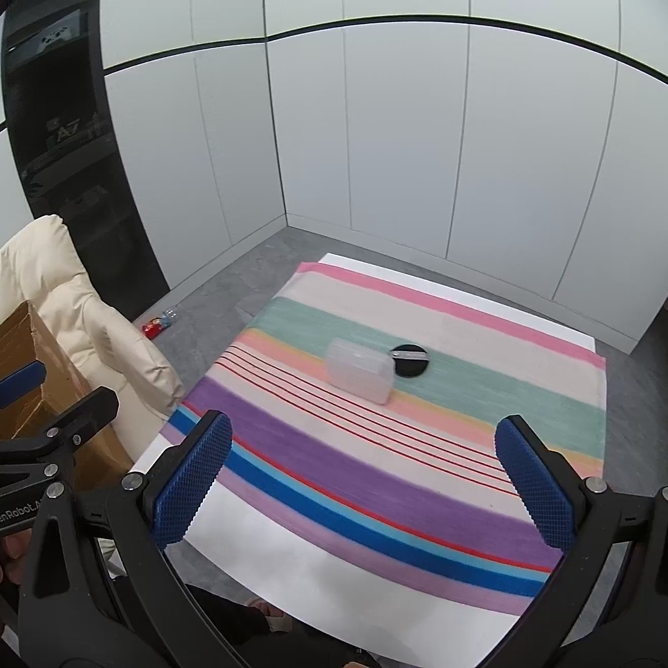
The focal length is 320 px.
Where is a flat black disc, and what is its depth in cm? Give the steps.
Pixel: (412, 363)
Edge pixels: (405, 344), (415, 377)
Size in pixels = √((415 − 405)² + (377 − 344)²) = 34 px
Physical size ≈ 4.9 cm
Depth = focal length × physical size ÷ size in pixels = 320 × 4.9 ÷ 34 = 46.1 cm
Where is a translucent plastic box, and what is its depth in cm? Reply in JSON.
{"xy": [359, 376], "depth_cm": 35.7}
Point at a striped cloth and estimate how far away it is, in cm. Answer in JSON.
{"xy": [309, 463], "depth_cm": 33.7}
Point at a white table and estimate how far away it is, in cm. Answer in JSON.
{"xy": [309, 581], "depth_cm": 24.0}
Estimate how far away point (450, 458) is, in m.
0.336
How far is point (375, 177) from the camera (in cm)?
119.1
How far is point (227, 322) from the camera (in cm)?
114.9
